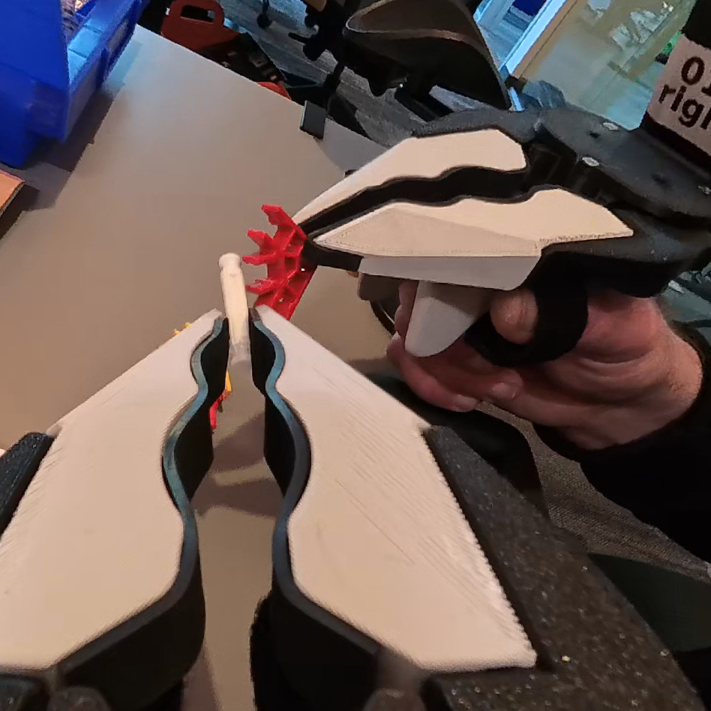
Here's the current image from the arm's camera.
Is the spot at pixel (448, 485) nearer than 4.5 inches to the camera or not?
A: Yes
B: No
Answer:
A: Yes
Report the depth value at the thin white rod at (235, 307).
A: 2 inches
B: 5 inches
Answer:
B: 5 inches
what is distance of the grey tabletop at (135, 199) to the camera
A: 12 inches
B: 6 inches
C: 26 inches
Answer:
A: 12 inches
